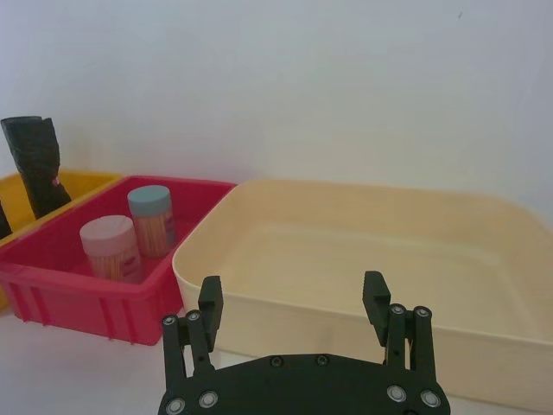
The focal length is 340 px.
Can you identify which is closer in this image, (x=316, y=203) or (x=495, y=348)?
(x=495, y=348)

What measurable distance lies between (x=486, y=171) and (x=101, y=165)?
569mm

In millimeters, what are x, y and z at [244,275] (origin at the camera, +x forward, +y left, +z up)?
(403, 39, -80)

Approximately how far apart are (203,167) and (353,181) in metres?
0.227

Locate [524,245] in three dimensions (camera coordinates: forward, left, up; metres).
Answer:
(0.381, -0.279, -0.043)

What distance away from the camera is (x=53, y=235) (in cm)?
37.0

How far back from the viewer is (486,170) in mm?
418

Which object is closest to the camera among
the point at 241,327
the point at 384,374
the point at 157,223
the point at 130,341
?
the point at 384,374

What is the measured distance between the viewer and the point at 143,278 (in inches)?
14.42

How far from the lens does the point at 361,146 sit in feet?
1.478

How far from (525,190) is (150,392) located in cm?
47.0

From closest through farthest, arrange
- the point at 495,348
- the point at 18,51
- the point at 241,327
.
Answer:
the point at 495,348 → the point at 241,327 → the point at 18,51

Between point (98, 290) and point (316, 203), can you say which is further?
point (316, 203)

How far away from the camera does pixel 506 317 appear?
1.102 feet

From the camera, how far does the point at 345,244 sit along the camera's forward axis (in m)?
0.455

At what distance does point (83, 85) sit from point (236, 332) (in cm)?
45.2

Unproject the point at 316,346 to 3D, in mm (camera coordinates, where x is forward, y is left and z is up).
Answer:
(254, -29, -104)

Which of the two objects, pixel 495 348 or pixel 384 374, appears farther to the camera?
pixel 495 348

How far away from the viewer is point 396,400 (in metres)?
0.097

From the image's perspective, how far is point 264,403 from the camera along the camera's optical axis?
0.097 meters

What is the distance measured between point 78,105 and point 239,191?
0.304m

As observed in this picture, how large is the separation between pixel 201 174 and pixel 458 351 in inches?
16.23

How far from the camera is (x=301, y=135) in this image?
0.467 meters
